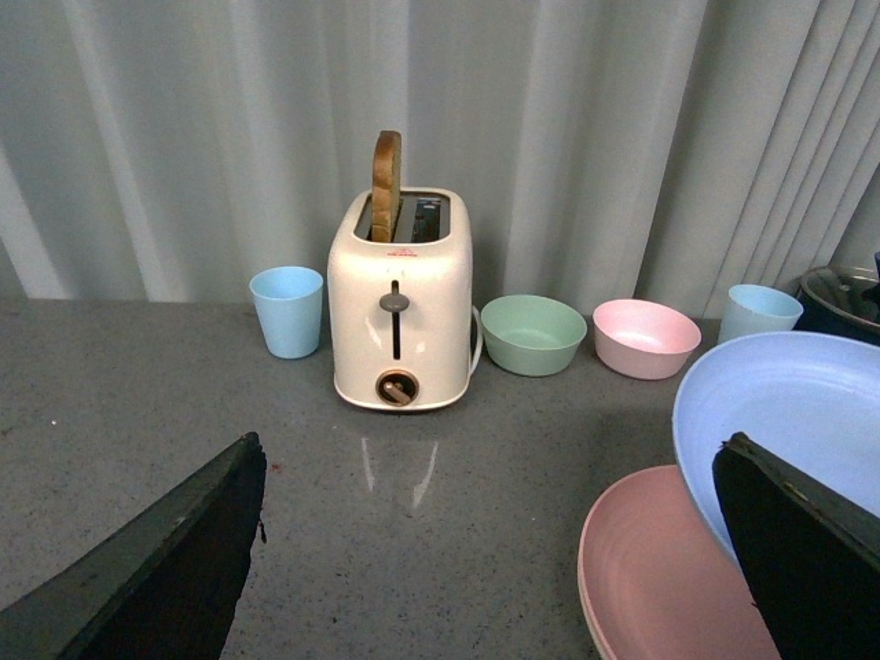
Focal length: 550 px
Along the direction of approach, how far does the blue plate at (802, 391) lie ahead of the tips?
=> I'd say 18.9 centimeters.
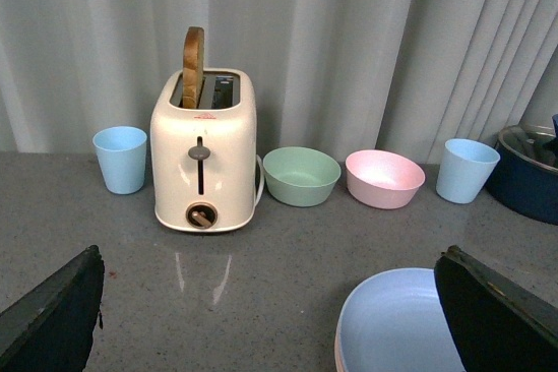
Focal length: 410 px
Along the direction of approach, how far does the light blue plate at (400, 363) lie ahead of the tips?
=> I'd say 16.4 centimeters.
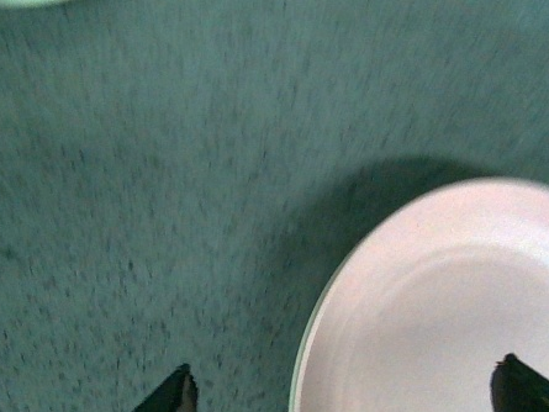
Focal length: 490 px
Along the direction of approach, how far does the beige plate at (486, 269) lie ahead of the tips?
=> I'd say 16.2 centimeters.
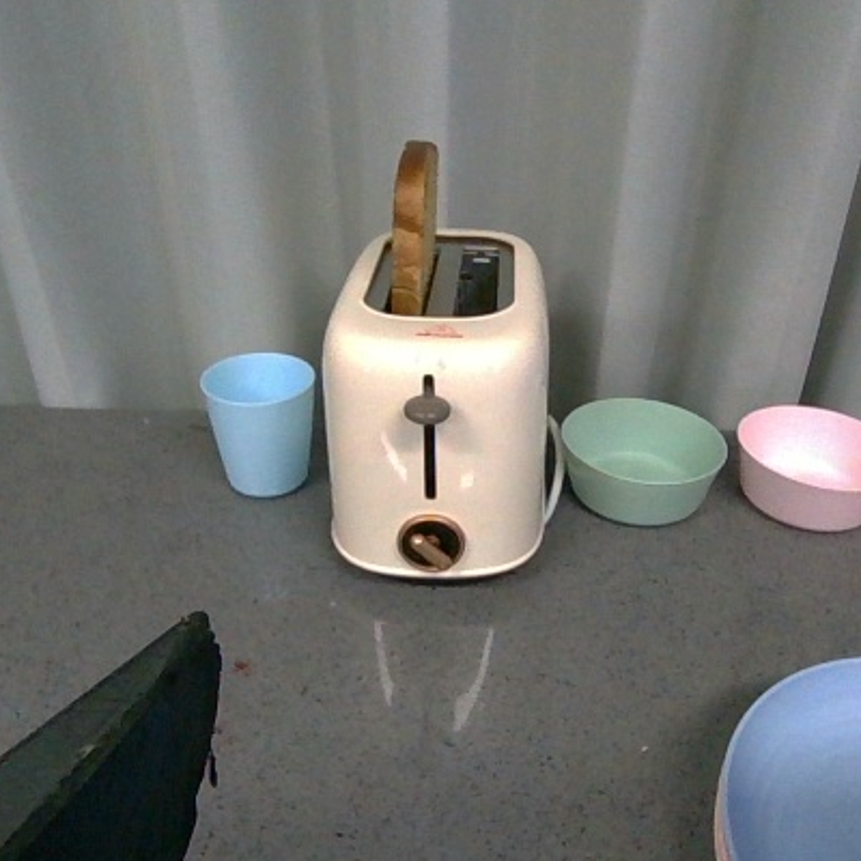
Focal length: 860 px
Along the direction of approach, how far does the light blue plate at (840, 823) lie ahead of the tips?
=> I'd say 18.2 centimeters.
